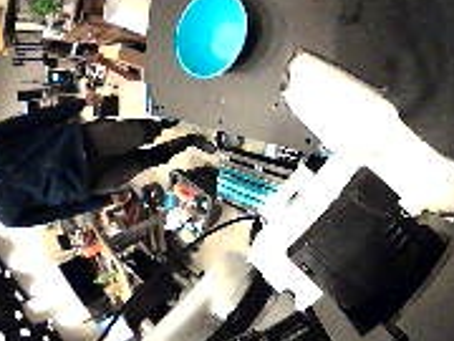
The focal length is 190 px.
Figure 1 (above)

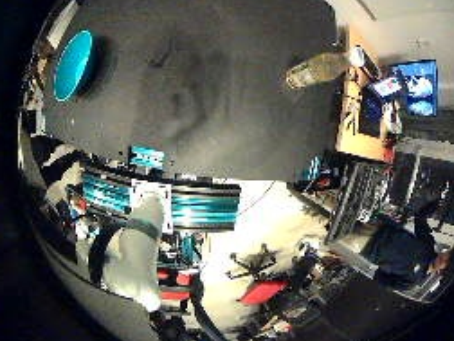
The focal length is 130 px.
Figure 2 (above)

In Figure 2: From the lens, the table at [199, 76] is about 11 inches away.
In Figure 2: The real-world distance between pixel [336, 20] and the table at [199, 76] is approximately 35 inches.
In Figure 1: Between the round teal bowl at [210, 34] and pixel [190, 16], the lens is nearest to pixel [190, 16].
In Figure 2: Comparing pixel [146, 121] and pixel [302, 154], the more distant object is pixel [302, 154].
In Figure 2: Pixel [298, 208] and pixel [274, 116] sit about 60 inches from each other.
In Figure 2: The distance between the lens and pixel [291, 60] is 12 inches.
